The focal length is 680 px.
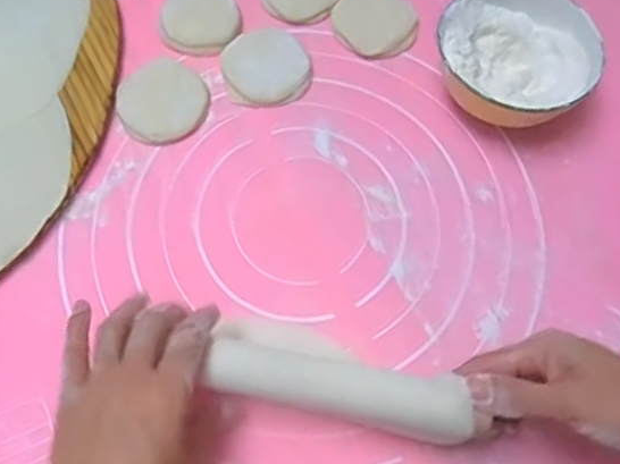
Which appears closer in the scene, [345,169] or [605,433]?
[605,433]

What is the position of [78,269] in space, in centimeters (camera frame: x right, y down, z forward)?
(-16.5, 2.6, 48.1)

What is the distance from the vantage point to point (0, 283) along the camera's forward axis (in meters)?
0.471

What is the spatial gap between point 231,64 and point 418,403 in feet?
0.982

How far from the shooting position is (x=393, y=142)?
53.0cm

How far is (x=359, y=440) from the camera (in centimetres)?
44.2

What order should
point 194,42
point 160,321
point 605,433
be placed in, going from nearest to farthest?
point 605,433 → point 160,321 → point 194,42

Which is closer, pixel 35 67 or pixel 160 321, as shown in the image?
pixel 160 321

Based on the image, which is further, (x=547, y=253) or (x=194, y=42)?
(x=194, y=42)

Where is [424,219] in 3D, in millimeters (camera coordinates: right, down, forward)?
(84, -10, 507)

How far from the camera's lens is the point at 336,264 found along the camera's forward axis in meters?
0.489

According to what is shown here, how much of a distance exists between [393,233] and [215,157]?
0.147 meters

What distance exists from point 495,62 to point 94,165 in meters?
0.318

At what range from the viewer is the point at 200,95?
533 millimetres

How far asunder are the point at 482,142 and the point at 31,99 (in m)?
0.353

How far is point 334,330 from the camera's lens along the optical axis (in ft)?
1.544

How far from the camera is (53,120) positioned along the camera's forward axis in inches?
20.18

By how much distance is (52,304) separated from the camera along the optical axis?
0.470 m

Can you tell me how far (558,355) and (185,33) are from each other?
0.372 metres

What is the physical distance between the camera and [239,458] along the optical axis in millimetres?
439

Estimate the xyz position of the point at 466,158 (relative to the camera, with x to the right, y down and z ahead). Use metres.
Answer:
(0.120, -0.057, 0.529)

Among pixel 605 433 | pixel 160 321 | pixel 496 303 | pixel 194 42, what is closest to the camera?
pixel 605 433

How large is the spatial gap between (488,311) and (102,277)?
27.1 cm
